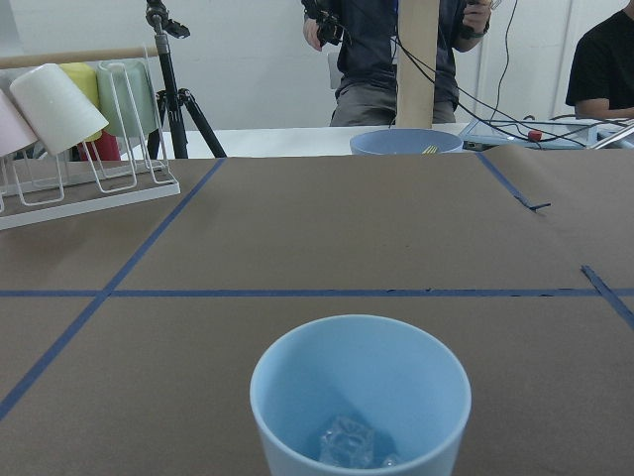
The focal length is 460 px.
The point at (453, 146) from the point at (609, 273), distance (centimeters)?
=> 48.8 cm
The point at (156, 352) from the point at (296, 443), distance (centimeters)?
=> 15.6 cm
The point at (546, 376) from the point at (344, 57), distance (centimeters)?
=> 151.8 cm
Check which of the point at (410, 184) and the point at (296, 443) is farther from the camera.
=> the point at (410, 184)
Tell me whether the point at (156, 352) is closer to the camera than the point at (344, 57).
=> yes
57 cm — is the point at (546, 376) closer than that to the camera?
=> yes
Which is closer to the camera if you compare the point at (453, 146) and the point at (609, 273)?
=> the point at (609, 273)
